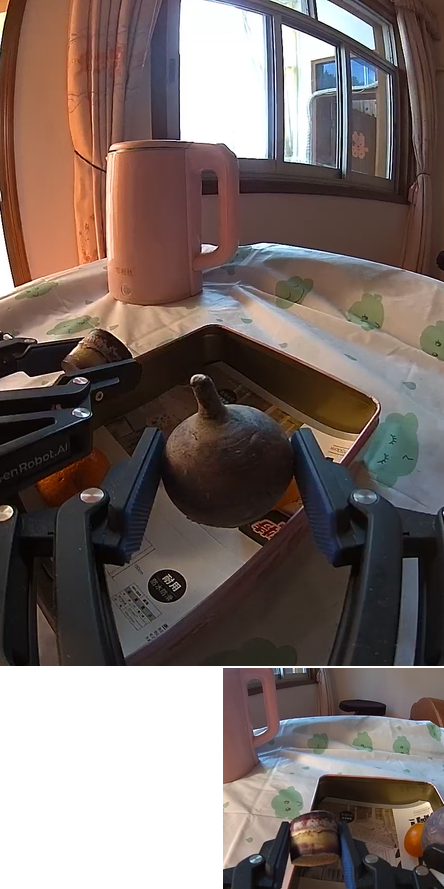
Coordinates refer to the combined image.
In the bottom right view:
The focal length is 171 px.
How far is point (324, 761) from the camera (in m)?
0.31
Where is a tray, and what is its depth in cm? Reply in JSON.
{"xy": [373, 785], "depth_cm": 20.1}
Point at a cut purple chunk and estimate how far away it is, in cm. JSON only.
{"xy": [314, 841], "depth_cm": 9.3}
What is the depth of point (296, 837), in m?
0.10
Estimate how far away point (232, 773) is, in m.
0.28
